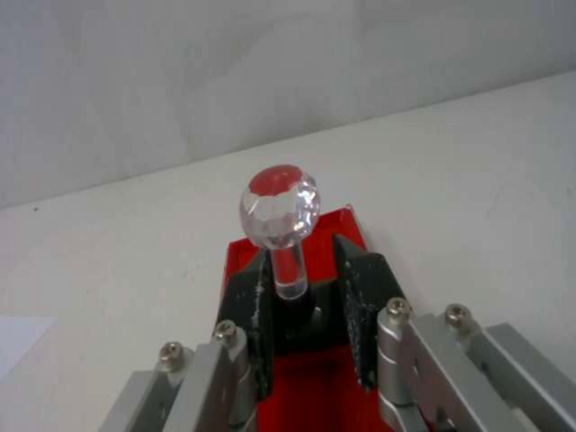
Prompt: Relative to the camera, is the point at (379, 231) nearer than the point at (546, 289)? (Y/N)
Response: N

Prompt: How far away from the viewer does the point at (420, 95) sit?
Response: 34.6 cm

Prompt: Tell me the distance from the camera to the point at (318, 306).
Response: 13.1 cm

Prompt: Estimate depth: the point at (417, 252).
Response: 18.9 cm

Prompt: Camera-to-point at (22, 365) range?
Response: 20.3 cm

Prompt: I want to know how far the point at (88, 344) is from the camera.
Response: 20.2 cm

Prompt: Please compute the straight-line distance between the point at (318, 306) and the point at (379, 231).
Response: 10.1 cm

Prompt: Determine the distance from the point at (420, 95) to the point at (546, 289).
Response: 24.1 cm

